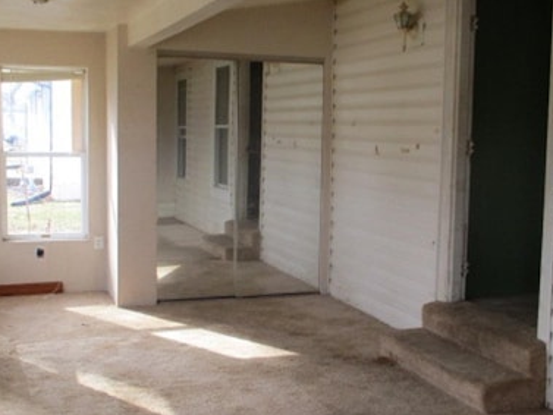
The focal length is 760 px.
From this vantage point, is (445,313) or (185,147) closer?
(445,313)

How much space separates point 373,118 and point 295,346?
1.93m

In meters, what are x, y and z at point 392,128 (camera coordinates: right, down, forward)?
(0.87, -0.59, 5.66)

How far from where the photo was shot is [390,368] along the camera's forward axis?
473 cm

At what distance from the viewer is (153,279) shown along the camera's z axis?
6.40 m

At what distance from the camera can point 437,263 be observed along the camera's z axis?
5.10 metres

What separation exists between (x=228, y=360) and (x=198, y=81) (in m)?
2.80

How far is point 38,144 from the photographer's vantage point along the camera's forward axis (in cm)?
694

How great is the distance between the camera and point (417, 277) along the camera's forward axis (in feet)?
17.6

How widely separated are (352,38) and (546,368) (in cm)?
330

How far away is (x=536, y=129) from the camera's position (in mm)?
5315

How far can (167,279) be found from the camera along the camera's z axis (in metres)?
6.61

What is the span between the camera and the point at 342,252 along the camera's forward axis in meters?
6.53

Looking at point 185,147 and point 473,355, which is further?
point 185,147

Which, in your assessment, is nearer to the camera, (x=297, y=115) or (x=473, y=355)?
(x=473, y=355)

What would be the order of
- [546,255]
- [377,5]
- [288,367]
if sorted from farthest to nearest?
[377,5] → [288,367] → [546,255]

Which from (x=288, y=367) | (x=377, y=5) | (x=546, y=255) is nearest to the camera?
(x=546, y=255)

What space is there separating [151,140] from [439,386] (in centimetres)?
322

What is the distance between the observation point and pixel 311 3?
655cm

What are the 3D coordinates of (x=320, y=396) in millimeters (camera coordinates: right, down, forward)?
(248, 1064, 4245)

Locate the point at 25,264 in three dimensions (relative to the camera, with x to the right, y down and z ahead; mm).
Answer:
(-2279, 520, 6919)

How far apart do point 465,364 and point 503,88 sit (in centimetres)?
197

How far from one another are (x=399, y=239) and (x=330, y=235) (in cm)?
122
